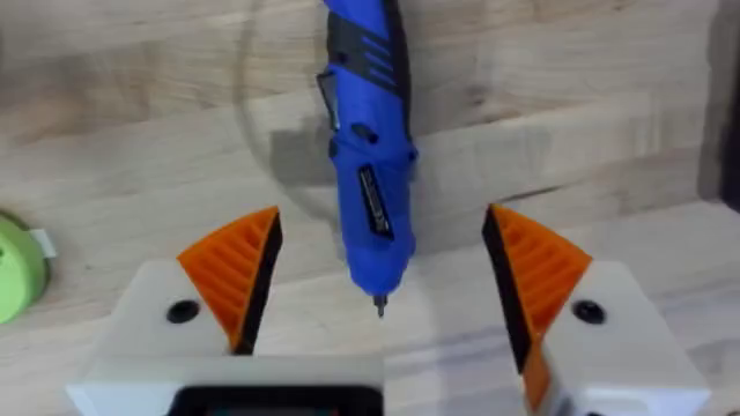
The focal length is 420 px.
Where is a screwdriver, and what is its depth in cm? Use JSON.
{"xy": [369, 150], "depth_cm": 24.9}
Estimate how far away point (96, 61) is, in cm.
26.2
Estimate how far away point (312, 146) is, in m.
0.29
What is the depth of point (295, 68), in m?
0.27
